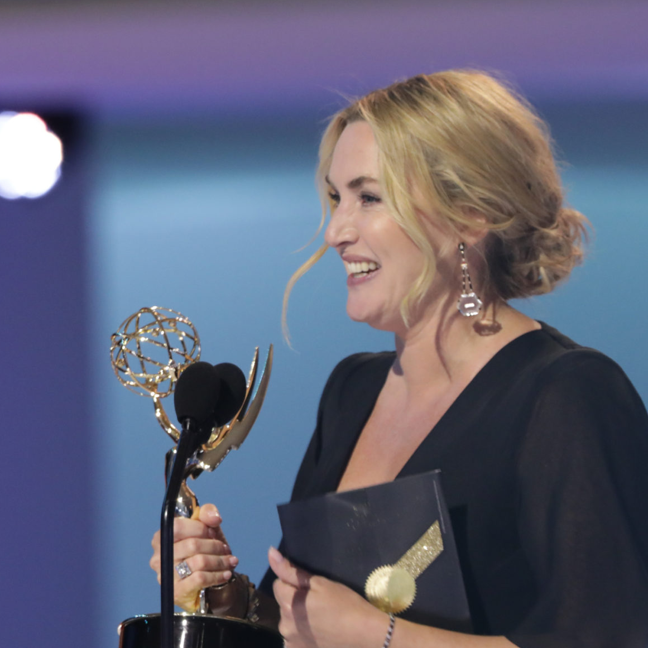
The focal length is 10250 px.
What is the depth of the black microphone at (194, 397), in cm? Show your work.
Opposite edges: (209, 363), (194, 429)
Actual span across the view ≈ 6.5 cm
Span in the image = √((209 − 194)² + (429 − 363)²) = 68 px
Distance = focal length × actual span ÷ span in the image = 10250 × 6.5 ÷ 68 = 979.8 cm
